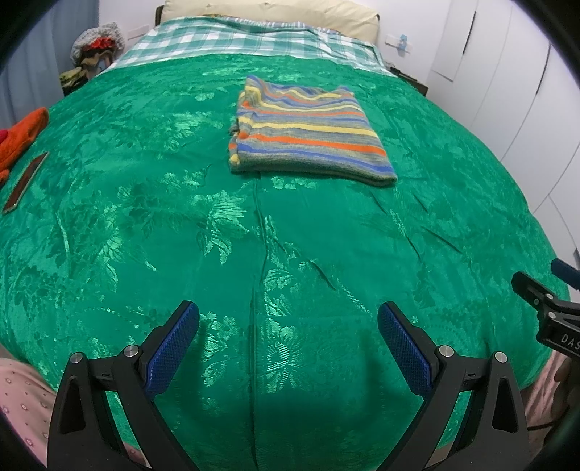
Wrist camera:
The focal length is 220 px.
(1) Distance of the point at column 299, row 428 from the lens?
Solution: roughly 3.9 in
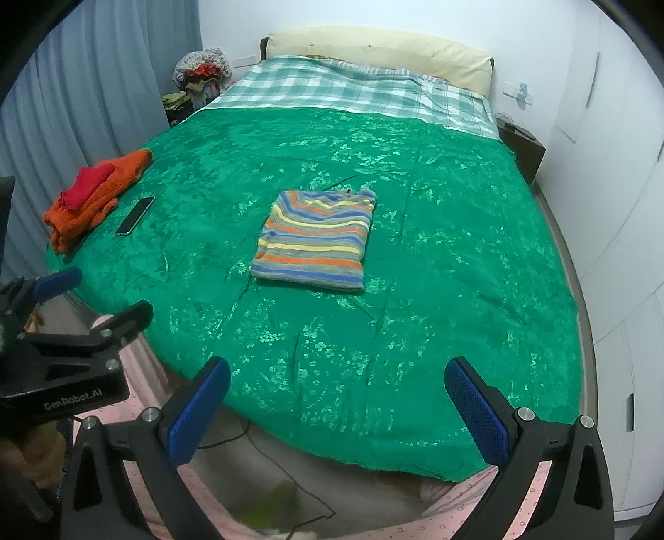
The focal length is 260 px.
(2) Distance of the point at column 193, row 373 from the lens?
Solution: roughly 13.5 in
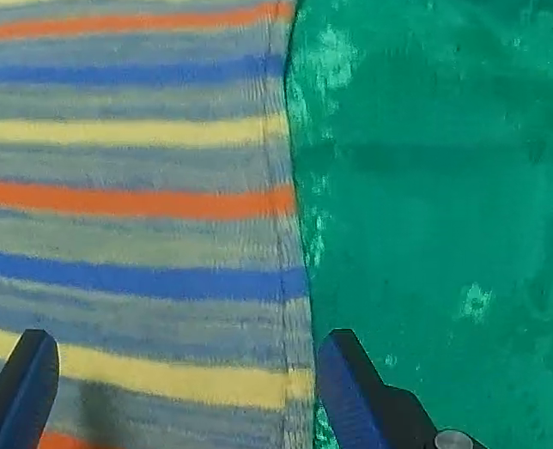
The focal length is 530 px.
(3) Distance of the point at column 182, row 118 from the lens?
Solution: roughly 7.2 in
